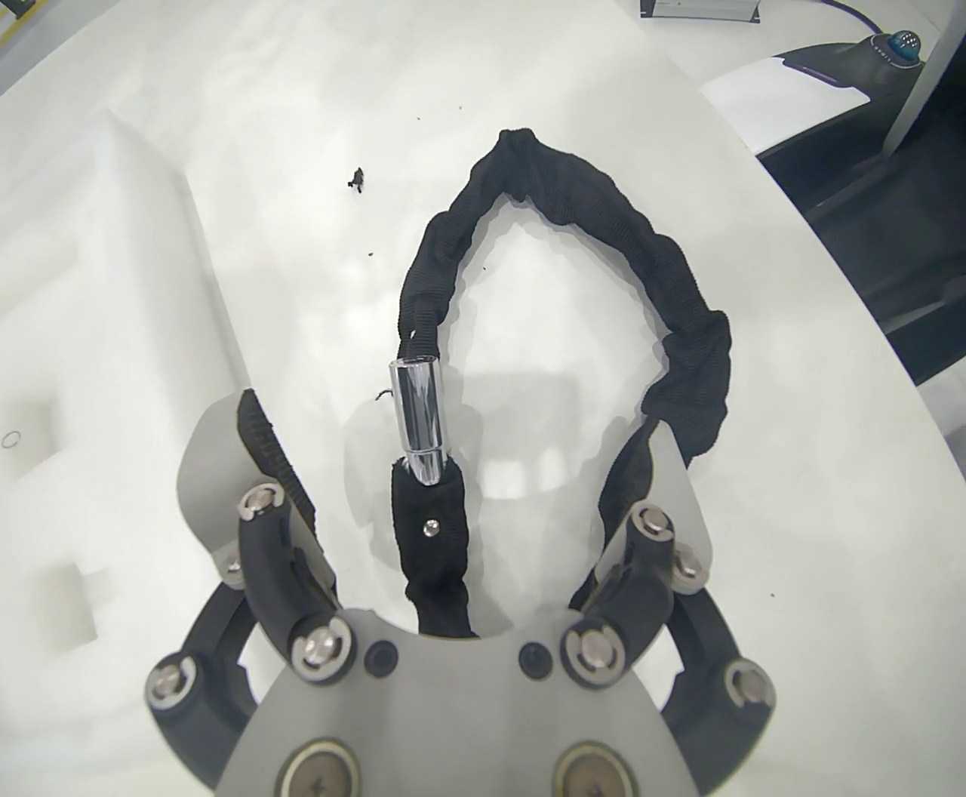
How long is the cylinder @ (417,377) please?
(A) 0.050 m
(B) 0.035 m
A
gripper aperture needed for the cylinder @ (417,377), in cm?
1.7 cm
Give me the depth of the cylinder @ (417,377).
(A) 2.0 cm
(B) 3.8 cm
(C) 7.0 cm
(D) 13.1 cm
D
